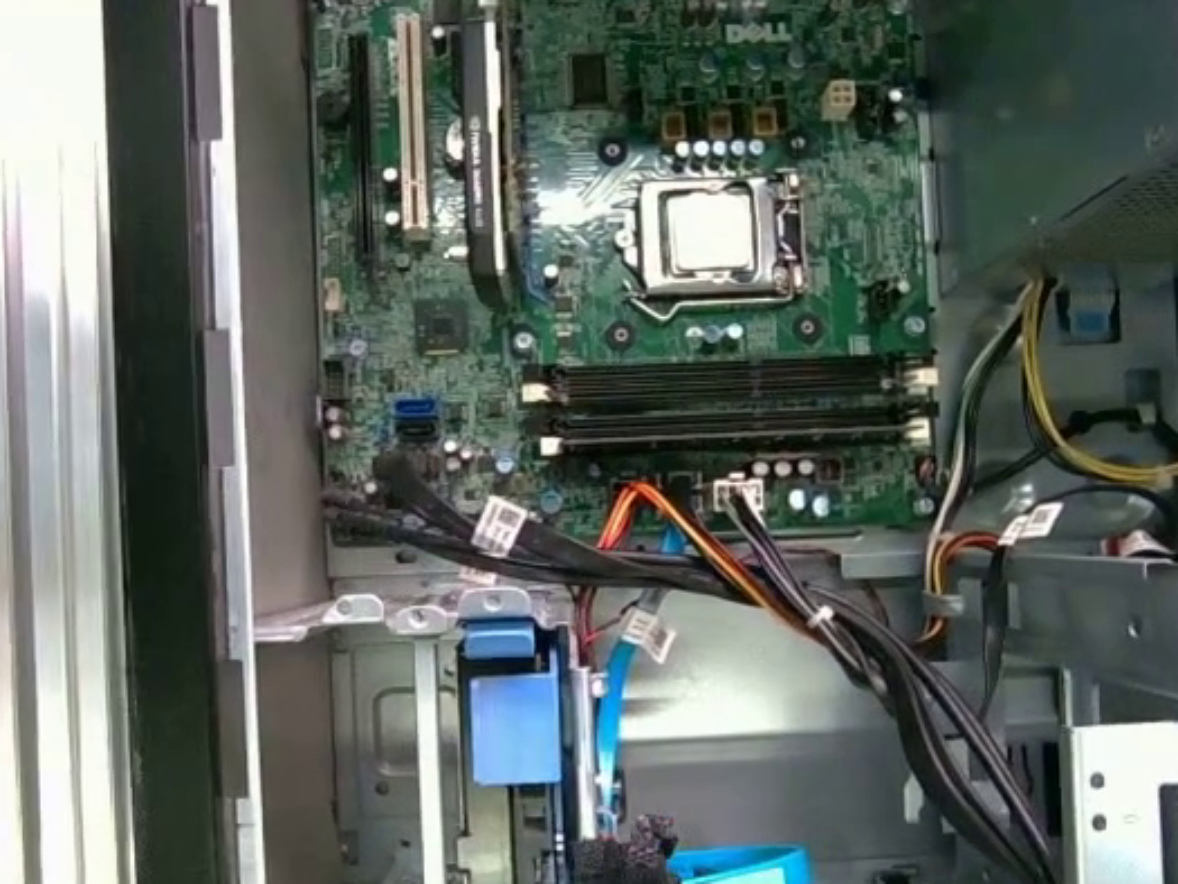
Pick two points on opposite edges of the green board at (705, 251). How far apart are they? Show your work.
True size ~ 24.2 cm
Opposite edges: (321, 262), (923, 245)
Size in the image = sqrt((923 - 321)**2 + (262 - 245)**2) = 602 px
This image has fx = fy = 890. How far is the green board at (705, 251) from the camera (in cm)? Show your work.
Distance = focal length * true size / size in the image = 890 * 24.2 / 602 = 35.8 cm
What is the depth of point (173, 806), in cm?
19.6
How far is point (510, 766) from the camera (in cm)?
21.4
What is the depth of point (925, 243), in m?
0.359
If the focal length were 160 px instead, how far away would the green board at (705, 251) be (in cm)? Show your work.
Distance = focal length * true size / size in the image = 160 * 24.2 / 602 = 6.4 cm
